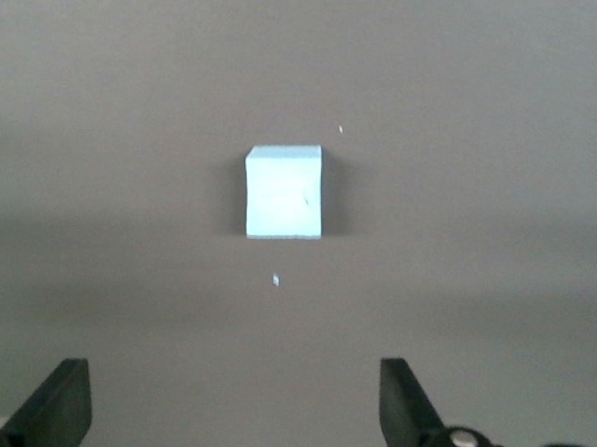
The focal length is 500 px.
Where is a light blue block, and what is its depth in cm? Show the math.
Position in the image: (284, 174)
Edge pixels: (247, 192), (320, 192)
Apparent size = 320 − 247 = 73 px
Physical size ≈ 5.5 cm
Distance = focal length × physical size ÷ apparent size = 500 × 5.5 ÷ 73 = 37.7 cm
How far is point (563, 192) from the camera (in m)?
0.413
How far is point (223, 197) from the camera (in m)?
0.440
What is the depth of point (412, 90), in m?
0.403
